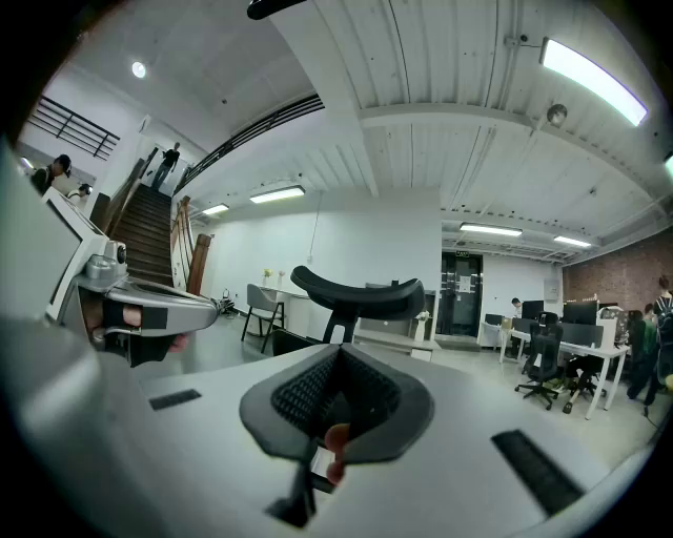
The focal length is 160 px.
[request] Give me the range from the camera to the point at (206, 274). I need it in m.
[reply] I'd estimate 3.66 metres.
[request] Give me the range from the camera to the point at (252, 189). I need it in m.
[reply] I'd estimate 2.83 metres.
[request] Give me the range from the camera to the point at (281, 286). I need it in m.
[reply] I'd estimate 2.28 metres.
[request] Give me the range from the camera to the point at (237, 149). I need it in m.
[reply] I'd estimate 1.86 metres.
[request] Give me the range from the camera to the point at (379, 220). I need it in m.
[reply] I'd estimate 2.29 metres.
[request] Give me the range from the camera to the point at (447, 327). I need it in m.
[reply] I'd estimate 4.01 metres.
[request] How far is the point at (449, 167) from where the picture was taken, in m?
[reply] Close to 1.67 metres.
